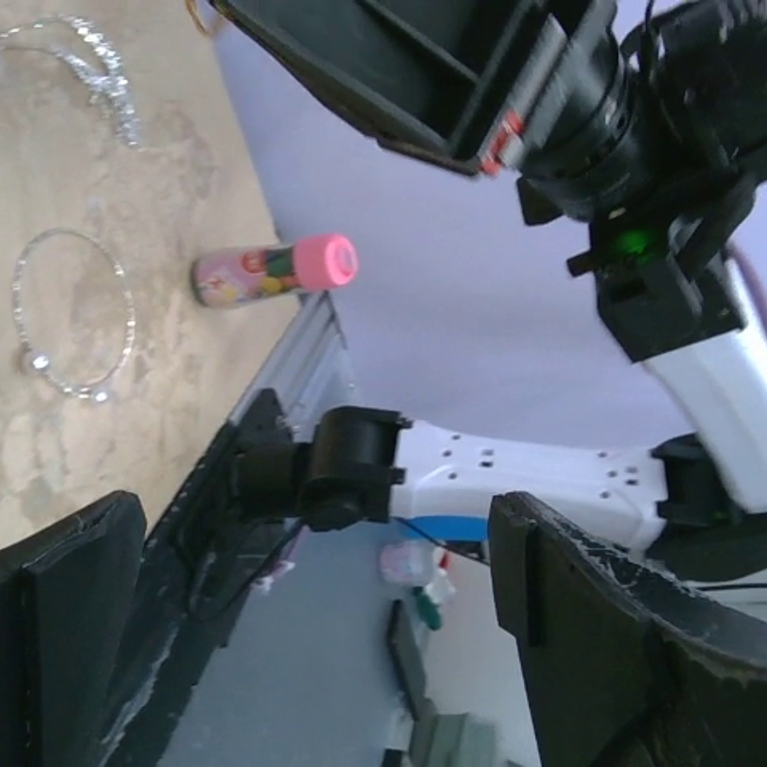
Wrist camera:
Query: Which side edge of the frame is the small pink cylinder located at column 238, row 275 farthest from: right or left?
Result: right
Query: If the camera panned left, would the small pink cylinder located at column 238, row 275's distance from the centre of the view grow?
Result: no
